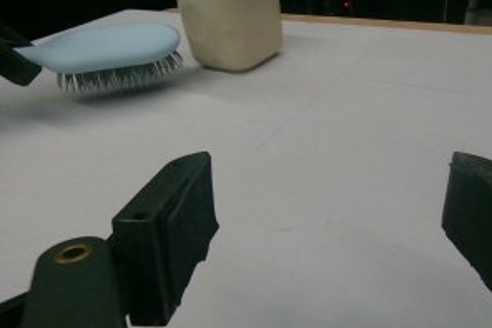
Q: Teleop here, how wide is the light blue plastic hairbrush so I can set the jaws?
A: Roughly 2.2 in.
Q: What is the length of the light blue plastic hairbrush at its widest or tallest, whichever is longer?
A: Roughly 4.3 in.
Q: Estimate depth: the light blue plastic hairbrush.
A: Roughly 12.0 in.
